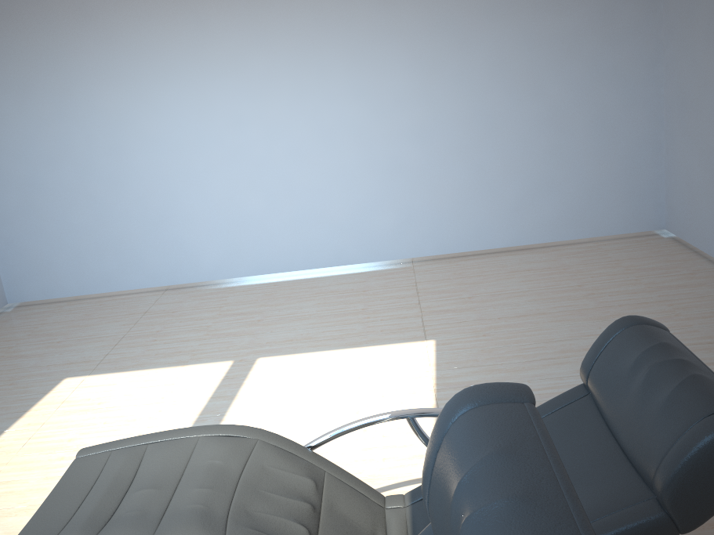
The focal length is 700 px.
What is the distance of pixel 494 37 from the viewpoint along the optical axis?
595cm

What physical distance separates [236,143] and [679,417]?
16.8 ft

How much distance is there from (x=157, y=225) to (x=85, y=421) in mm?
2681

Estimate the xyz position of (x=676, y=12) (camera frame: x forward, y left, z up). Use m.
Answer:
(5.59, -2.56, 2.05)

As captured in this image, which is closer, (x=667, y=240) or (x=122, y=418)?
(x=122, y=418)

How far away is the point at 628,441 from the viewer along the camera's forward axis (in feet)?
6.43

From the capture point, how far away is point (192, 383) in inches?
178

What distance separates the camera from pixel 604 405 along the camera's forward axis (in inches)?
84.5

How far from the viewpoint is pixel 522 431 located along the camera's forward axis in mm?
1147

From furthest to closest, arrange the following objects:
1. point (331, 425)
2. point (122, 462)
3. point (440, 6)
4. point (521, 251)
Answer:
point (521, 251)
point (440, 6)
point (331, 425)
point (122, 462)

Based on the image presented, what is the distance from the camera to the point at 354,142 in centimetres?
624

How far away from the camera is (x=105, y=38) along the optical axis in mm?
6029

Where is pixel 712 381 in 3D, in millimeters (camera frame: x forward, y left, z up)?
(1841, -926, -296)

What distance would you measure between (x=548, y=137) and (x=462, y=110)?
0.80m

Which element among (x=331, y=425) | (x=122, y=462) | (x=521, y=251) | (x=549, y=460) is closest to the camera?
(x=549, y=460)

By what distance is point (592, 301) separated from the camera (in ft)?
16.5

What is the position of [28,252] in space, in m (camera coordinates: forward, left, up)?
(6.62, 3.16, 0.14)

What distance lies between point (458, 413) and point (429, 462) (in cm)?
12

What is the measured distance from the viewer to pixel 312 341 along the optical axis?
495 centimetres

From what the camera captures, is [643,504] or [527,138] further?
[527,138]

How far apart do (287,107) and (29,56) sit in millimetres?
2338

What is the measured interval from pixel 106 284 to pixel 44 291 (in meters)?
0.63
